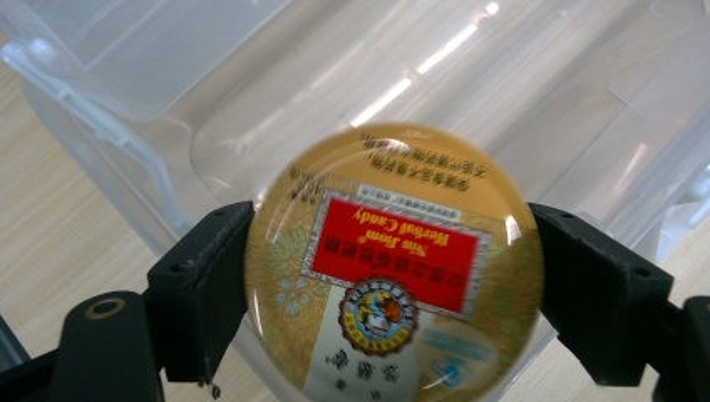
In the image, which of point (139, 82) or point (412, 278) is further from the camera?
point (139, 82)

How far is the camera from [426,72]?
0.223m

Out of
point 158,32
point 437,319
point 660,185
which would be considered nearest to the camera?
point 437,319

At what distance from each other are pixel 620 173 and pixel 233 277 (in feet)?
0.741

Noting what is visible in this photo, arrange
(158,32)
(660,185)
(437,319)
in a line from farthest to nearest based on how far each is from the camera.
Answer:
(158,32) → (660,185) → (437,319)

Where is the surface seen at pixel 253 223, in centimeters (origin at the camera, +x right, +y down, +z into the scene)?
(-2.3, 0.5, 8.4)

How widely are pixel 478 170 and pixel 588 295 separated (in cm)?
3.4

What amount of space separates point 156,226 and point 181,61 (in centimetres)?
10.5

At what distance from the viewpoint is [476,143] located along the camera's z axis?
21.5 centimetres

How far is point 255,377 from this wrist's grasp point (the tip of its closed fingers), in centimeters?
13.7

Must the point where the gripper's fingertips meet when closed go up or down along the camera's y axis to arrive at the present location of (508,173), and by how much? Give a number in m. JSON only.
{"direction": "up", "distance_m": 0.022}

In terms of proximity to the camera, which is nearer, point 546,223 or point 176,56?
point 546,223

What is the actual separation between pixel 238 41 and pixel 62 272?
0.565 feet

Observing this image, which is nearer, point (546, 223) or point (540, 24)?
point (546, 223)

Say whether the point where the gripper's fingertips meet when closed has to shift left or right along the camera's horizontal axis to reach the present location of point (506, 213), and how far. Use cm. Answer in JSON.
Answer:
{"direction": "right", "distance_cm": 2.3}

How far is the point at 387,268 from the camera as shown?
0.255 feet

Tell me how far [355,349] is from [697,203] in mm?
236

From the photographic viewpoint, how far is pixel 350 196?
0.080 m

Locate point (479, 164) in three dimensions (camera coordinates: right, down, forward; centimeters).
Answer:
(2.8, -0.8, 8.0)

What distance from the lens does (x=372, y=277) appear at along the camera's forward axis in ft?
0.256

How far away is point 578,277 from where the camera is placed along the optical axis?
3.01 inches

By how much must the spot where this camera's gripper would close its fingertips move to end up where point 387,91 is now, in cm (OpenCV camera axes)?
(1.0, -7.3, 10.9)

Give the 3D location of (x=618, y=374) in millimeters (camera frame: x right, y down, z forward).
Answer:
(51, 33, 69)

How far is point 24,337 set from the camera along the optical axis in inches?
7.87

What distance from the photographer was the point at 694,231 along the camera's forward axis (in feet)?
0.666

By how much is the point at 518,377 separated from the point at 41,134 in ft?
1.021

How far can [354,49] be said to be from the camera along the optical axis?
227 millimetres
